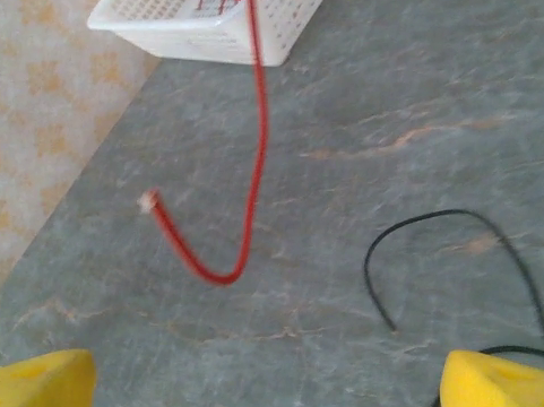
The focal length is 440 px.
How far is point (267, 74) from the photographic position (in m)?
0.51

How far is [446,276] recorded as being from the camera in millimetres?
295

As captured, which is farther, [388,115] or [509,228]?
[388,115]

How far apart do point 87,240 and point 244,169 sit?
234 mm

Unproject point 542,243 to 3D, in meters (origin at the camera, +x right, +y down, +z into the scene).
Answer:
(0.168, 0.025, 0.274)

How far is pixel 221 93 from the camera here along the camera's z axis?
544 millimetres

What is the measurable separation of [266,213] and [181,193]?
125 millimetres

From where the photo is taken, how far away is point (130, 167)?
0.57 m

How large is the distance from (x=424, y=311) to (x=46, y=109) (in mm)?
608

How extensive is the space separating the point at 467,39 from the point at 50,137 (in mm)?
586

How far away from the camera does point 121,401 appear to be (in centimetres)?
39.0

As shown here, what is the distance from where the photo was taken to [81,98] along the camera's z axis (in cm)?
68.7

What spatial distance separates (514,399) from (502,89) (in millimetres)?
327

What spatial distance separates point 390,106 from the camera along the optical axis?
391mm

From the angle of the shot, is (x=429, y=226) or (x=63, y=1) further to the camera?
(x=63, y=1)

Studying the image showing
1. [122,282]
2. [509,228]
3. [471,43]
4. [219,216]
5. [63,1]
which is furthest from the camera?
[63,1]

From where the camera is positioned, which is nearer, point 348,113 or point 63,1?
point 348,113

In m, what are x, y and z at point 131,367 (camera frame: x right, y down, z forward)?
(-0.129, 0.151, 0.403)

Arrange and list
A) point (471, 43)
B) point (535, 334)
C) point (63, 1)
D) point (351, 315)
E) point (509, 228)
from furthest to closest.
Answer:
point (63, 1), point (471, 43), point (351, 315), point (509, 228), point (535, 334)

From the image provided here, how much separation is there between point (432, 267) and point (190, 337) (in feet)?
0.69

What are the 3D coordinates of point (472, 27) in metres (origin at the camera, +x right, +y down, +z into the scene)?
(0.175, -0.154, 0.386)

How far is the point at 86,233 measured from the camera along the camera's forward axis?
550 mm

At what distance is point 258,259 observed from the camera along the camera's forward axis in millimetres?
387
